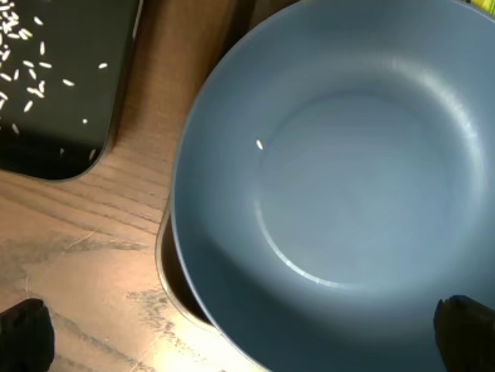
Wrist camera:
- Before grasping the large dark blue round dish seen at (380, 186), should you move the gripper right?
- yes
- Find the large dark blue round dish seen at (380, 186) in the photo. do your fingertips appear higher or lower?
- lower
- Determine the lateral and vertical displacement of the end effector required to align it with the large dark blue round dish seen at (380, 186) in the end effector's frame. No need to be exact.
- right 8 centimeters, down 4 centimeters
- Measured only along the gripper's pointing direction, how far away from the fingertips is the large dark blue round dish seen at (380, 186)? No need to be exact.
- 14 centimeters
